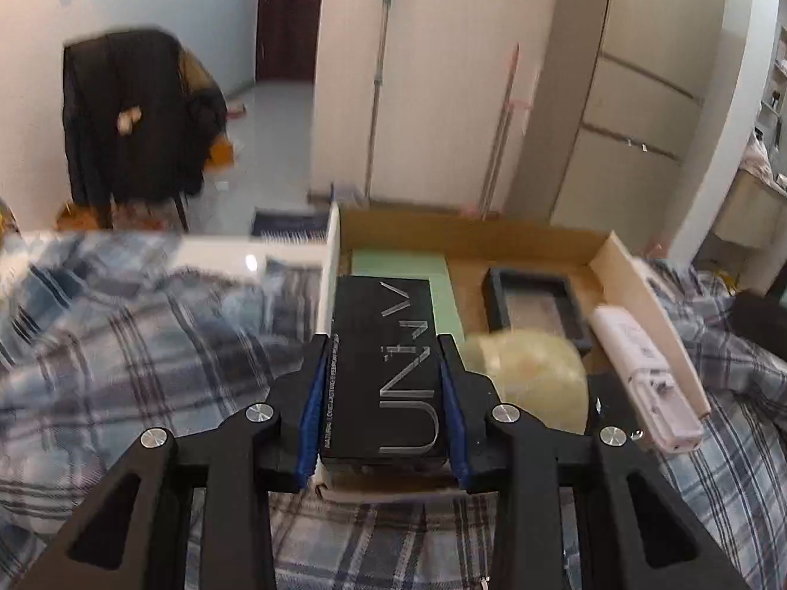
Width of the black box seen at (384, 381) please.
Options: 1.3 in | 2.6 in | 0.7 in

1.3 in

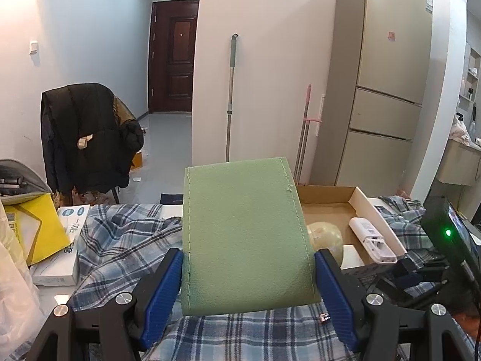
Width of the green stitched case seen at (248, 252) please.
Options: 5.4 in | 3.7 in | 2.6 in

2.6 in

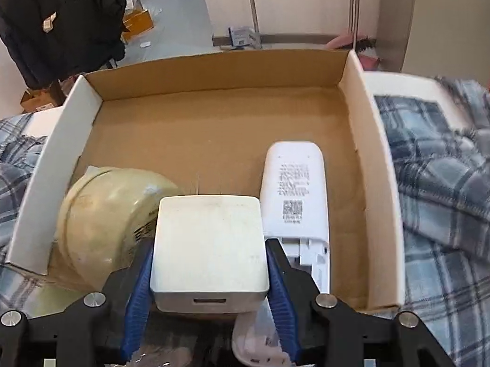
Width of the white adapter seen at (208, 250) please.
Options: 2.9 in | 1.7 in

1.7 in

